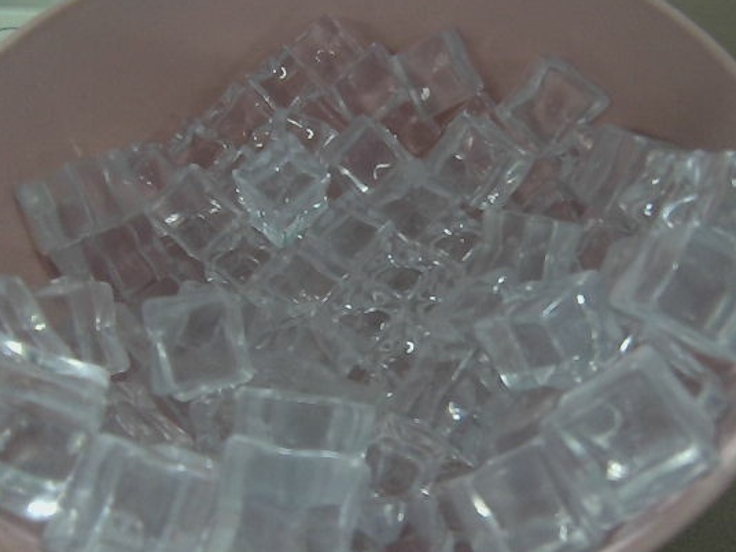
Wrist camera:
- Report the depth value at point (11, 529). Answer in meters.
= 0.101
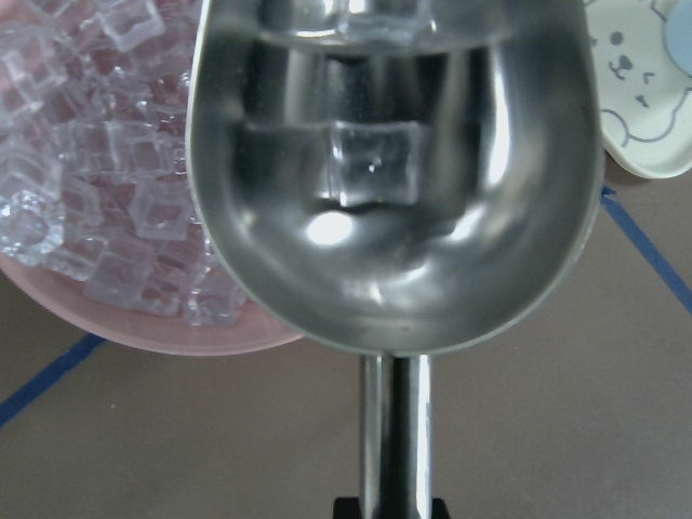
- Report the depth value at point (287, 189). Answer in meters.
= 0.132
